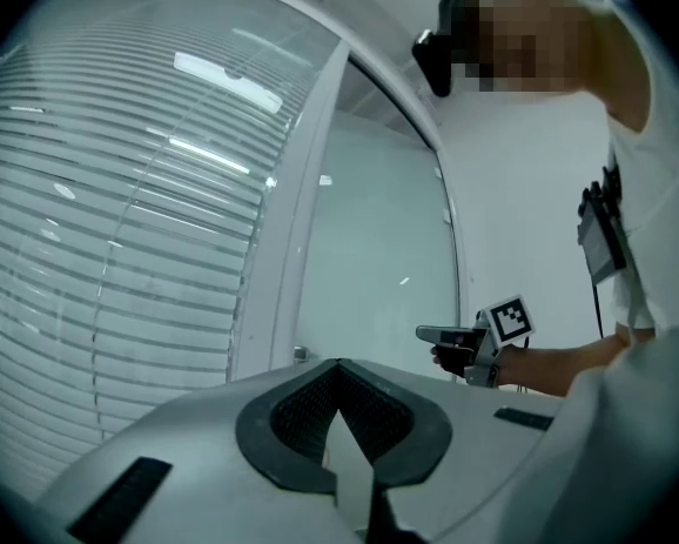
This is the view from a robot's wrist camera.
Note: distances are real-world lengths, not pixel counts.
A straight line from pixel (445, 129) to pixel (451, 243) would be 135 centimetres long.
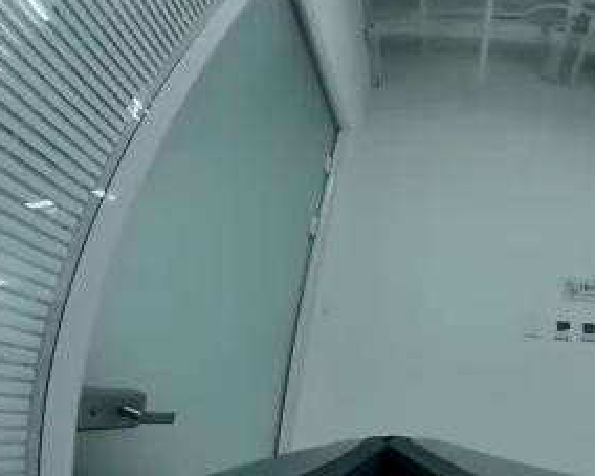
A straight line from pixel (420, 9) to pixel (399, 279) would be 166 centimetres long.
